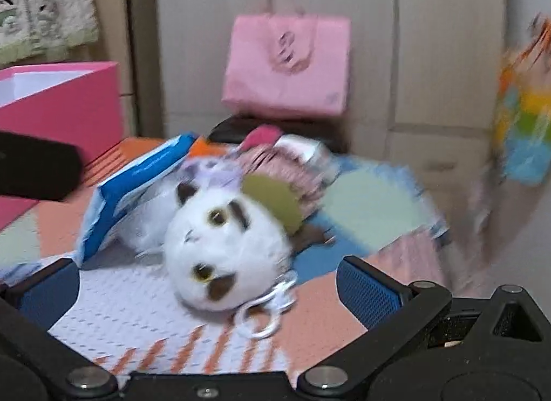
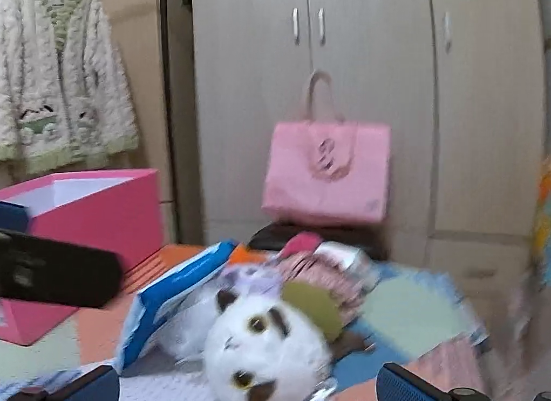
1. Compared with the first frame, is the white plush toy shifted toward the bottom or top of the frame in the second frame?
bottom
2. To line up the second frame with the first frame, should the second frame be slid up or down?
up
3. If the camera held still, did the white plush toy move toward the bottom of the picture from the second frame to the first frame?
no
